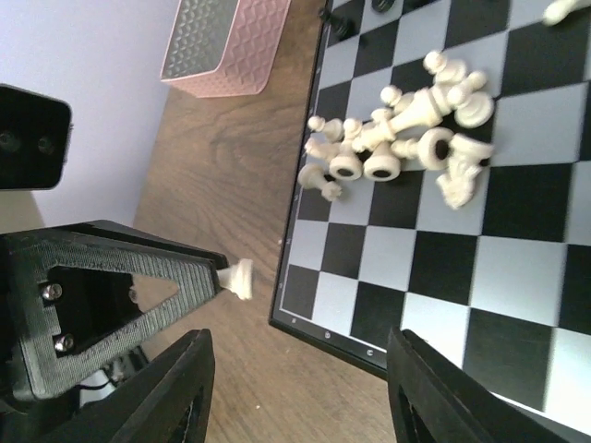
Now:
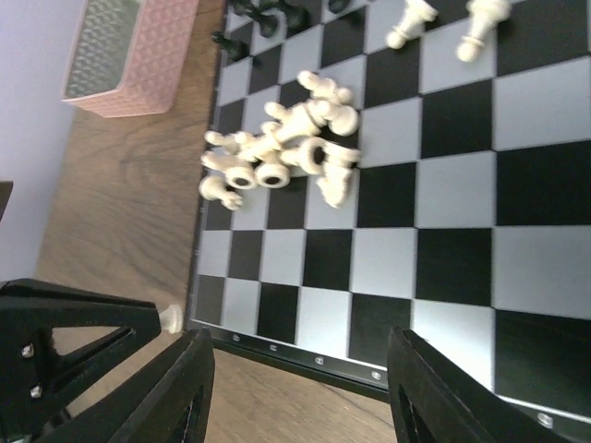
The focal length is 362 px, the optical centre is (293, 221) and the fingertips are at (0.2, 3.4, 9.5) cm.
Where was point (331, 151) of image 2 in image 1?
[456, 145]
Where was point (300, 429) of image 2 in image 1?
[391, 440]
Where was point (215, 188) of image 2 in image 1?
[314, 177]
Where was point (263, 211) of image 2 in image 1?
[367, 205]
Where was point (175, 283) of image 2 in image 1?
[263, 269]
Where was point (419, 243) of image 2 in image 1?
[569, 261]
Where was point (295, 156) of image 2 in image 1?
[411, 148]
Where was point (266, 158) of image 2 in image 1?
[376, 148]
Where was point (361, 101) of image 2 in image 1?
[498, 88]
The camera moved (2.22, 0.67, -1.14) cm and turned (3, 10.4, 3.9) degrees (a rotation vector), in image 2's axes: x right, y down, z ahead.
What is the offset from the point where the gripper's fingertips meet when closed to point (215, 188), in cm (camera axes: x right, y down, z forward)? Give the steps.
Match in image 1: (314, 177)
Lens distortion: small
Without the rotation = (314, 177) rotated by (-3, -10.4, -3.9) degrees = (246, 197)
Shift in x = 246 − 215 = 31 px
Pixels from centre = 246 − 293 = -47 px
Depth = (focal length × move right − pixels from centre × move ahead) ÷ shift = (362 × 2.22 − (-47) × (-1.14)) ÷ 31 = (803.64 − 53.58) ÷ 31 = 750.06 ÷ 31 = 24.2 cm
Right of the camera = (x − centre x) × depth ÷ focal length = (215 − 293) × 24.2 ÷ 362 = -5.2 cm
Down from the camera = (y − centre y) × depth ÷ focal length = (188 − 221) × 24.2 ÷ 362 = -2.2 cm
From the fingertips = (right, down, depth) − fingertips = (-5.2, -2.2, 24.2) − (0.2, 3.4, 9.5) = (-5.4, -5.6, 14.7) cm
Is that point where the fingertips would close? no
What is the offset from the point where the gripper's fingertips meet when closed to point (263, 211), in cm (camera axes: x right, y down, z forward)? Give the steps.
Match in image 1: (367, 205)
Lens distortion: small
Without the rotation = (367, 205) rotated by (-3, -10.4, -3.9) degrees = (300, 221)
Shift in x = 300 − 263 = 37 px
Pixels from centre = 300 − 293 = 7 px
Depth = (focal length × move right − pixels from centre × move ahead) ÷ shift = (362 × 2.22 − 7 × (-1.14)) ÷ 37 = (803.64 − (-7.98)) ÷ 37 = 811.62 ÷ 37 = 21.9 cm
Right of the camera = (x − centre x) × depth ÷ focal length = (263 − 293) × 21.9 ÷ 362 = -1.8 cm
Down from the camera = (y − centre y) × depth ÷ focal length = (211 − 221) × 21.9 ÷ 362 = -0.6 cm
From the fingertips = (right, down, depth) − fingertips = (-1.8, -0.6, 21.9) − (0.2, 3.4, 9.5) = (-2.0, -4.0, 12.4) cm
Is that point where the fingertips would close? no
